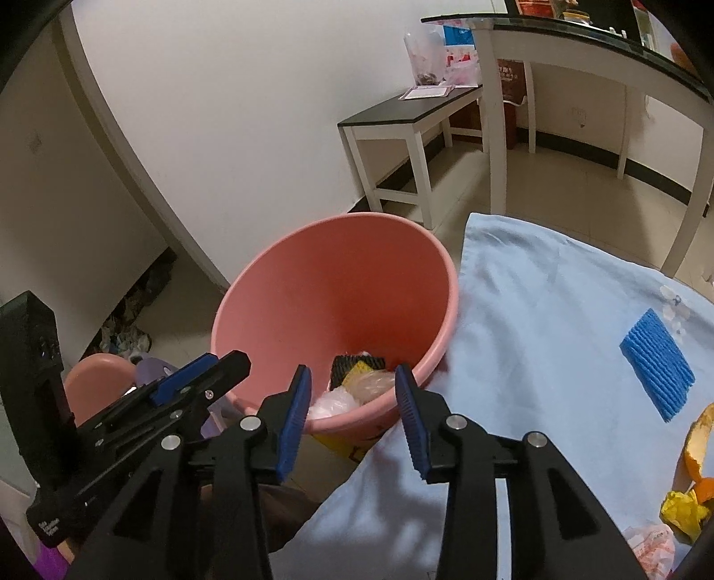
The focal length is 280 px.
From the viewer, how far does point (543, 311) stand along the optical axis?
0.599 feet

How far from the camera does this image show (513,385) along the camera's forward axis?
6.10 inches

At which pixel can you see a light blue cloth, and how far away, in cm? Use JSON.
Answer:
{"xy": [545, 321], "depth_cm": 17.7}

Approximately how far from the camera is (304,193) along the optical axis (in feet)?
2.815

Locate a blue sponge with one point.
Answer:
[656,362]

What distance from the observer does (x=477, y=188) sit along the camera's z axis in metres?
1.107

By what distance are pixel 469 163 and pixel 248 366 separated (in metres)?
1.526

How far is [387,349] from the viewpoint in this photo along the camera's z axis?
37.5 cm

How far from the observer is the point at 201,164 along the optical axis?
0.563 meters

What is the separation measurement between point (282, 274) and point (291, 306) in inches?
1.69

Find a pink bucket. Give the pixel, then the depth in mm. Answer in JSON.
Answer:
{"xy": [339, 286], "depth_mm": 344}

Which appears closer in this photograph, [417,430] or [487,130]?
[417,430]

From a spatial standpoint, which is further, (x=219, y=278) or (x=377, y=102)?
(x=377, y=102)

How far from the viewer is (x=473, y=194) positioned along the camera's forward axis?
108.6 centimetres

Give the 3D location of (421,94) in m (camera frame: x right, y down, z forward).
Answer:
(0.285, -0.897, 0.910)

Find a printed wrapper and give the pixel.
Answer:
(652, 544)

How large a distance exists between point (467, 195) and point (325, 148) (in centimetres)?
65.3

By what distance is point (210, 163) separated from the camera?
1.900 feet

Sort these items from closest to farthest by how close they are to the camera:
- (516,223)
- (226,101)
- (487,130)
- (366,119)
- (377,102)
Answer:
1. (516,223)
2. (226,101)
3. (366,119)
4. (377,102)
5. (487,130)

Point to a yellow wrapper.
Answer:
(683, 509)

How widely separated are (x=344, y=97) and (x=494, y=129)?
1.921 feet

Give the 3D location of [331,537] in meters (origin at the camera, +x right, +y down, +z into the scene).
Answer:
(-0.015, 0.151, 0.128)
